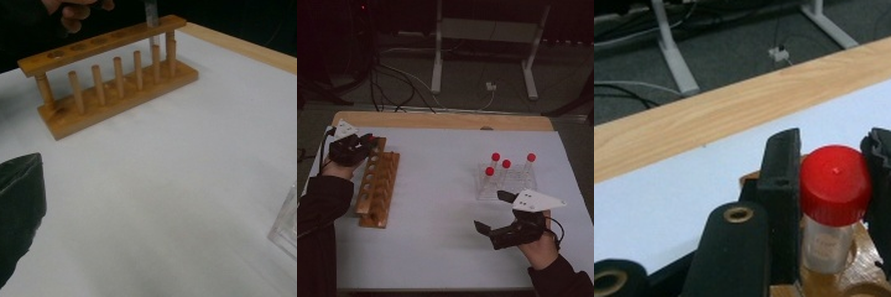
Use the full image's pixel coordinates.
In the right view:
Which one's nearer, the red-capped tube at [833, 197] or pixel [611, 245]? the red-capped tube at [833, 197]
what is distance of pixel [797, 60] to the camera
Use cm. 150.6 cm
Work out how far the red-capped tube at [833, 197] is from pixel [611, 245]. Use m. 0.195 m
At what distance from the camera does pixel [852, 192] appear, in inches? 3.3 in
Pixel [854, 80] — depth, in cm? 37.7 cm
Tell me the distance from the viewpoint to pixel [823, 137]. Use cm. 29.1 cm
